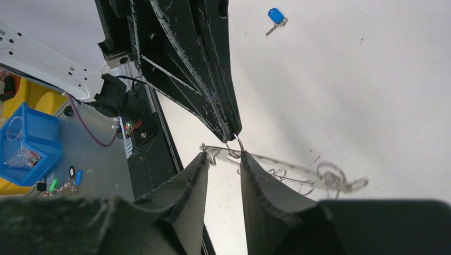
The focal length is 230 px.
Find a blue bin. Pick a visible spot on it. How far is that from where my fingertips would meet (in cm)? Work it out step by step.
Where the fingertips would meet: at (223, 157), depth ≈ 14.9 cm
Blue bin: at (40, 135), depth ≈ 74.5 cm
Ahead = object depth - fingertip depth = 74.5 - 14.9 = 59.6 cm
Right of the fingertips ≈ -60.7 cm
Down from the fingertips ≈ 0.1 cm
Straight-line distance = √(ahead² + right² + down²) = √(59.6² + (-60.7)² + 0.1²) = 85.1 cm
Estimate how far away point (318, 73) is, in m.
0.405
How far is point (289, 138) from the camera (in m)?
0.396
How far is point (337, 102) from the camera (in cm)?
37.3
